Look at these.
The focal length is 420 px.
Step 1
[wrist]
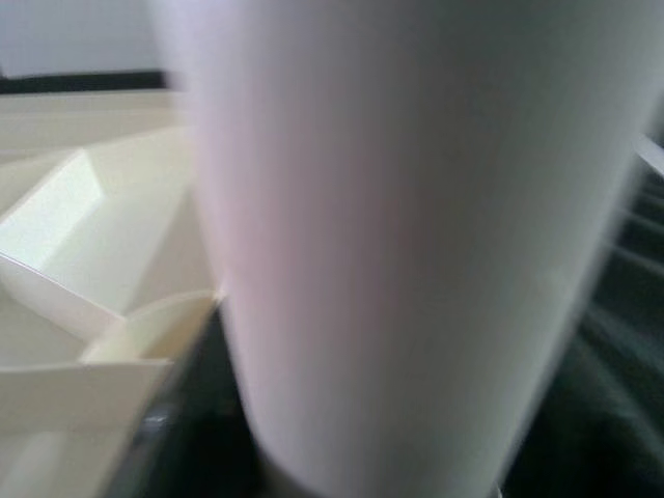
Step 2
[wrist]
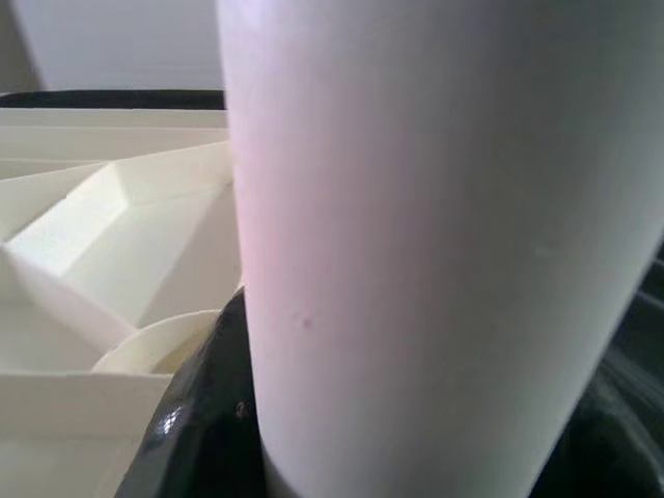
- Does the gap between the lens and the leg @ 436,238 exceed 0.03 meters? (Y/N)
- Y.
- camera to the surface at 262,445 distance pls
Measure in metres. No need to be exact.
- 0.06 meters.
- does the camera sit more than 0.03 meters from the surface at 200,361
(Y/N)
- Y.
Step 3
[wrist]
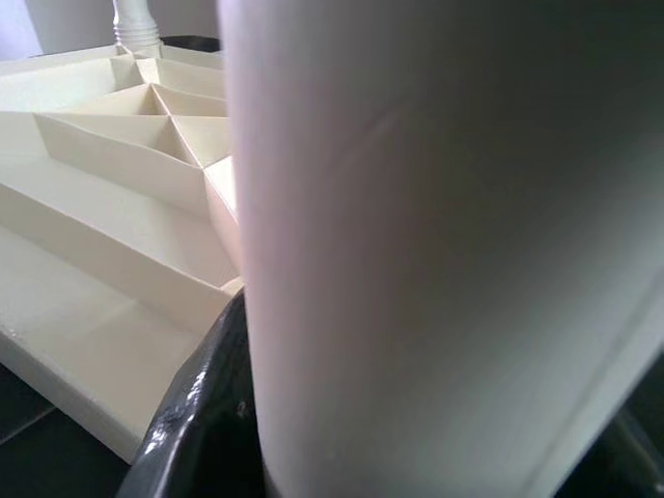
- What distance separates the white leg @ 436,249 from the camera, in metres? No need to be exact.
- 0.04 meters.
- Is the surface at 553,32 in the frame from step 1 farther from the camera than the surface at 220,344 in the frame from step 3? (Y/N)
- N.
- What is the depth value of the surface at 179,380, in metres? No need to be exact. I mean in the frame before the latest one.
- 0.06 meters.
